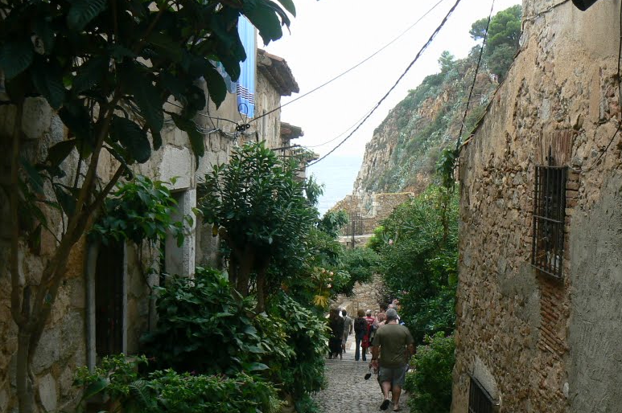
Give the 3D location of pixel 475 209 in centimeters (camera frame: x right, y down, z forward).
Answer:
(191, 3, 823)

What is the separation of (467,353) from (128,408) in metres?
4.53

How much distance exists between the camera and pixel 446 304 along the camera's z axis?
14392mm

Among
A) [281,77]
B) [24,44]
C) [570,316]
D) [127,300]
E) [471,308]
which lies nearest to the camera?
[24,44]

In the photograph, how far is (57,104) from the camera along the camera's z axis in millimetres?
3015

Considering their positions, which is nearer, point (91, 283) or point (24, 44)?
point (24, 44)

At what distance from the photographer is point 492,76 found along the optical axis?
121 ft

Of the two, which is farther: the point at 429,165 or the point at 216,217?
the point at 429,165

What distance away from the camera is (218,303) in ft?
23.2

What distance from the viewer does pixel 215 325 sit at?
21.7 ft

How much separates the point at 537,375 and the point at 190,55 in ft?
12.4

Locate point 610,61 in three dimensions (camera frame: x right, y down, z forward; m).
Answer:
(1.83, -0.89, 4.31)

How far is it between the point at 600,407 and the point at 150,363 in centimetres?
388

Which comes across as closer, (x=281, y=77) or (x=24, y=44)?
(x=24, y=44)

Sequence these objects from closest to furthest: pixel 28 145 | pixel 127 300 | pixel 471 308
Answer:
pixel 28 145 → pixel 127 300 → pixel 471 308

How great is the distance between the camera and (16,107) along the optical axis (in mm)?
3323

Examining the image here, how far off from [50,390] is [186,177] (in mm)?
3890

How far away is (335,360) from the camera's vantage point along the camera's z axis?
1765 cm

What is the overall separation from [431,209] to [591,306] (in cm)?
1348

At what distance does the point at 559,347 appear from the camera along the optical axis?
5063mm

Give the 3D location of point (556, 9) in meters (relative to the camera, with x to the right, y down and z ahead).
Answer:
(1.88, -1.52, 5.43)

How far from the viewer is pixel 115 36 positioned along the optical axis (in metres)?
3.33

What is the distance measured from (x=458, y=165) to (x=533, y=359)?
404 cm
